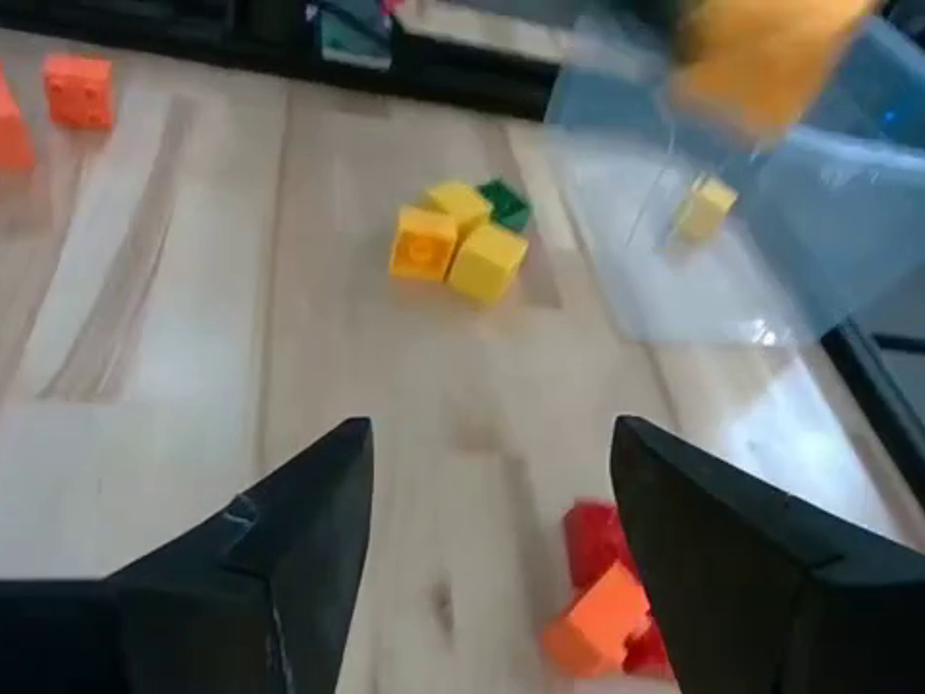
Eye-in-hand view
If x-coordinates increased from the right edge toward the left edge, would the orange block at (76, 76) have a lower x-coordinate than the plain yellow cube block at (457, 199)?
No
If the wrist camera were aimed at the orange block at (76, 76), which way should it pan to aim at the plain yellow cube block at (457, 199), left or right?
Right
